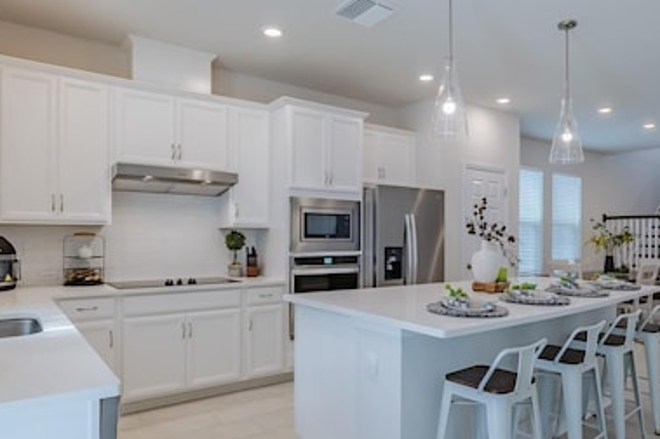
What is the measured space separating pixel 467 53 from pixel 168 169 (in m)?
2.52

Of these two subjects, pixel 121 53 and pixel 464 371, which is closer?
pixel 464 371

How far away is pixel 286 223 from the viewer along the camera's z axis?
4.30 meters

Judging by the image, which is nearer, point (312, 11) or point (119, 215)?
point (312, 11)

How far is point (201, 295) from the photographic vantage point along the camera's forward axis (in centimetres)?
388

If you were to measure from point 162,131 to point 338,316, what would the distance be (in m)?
2.26

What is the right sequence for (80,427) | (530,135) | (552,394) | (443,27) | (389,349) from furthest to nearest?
(530,135), (443,27), (552,394), (389,349), (80,427)

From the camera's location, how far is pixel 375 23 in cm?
361

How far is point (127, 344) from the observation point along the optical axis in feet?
11.7

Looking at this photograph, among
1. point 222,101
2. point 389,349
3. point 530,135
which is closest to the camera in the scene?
point 389,349

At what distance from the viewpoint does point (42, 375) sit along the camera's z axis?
1.33m

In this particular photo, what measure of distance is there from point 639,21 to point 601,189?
5.75 metres

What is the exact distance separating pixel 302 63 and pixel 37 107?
2038 millimetres

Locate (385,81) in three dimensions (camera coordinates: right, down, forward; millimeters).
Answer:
(552, -1324, 4900)

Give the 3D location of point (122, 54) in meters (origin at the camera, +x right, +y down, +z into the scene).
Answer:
(-1.64, -1.30, 4.22)

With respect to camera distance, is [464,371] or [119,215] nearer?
[464,371]

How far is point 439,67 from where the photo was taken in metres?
4.42

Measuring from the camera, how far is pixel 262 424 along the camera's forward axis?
11.0 feet

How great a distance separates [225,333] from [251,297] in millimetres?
350

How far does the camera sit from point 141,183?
3.96 m

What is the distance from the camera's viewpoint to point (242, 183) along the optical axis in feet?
14.3

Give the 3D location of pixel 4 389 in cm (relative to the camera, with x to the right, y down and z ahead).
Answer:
(-76, 40, 122)

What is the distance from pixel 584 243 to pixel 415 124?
4.41m
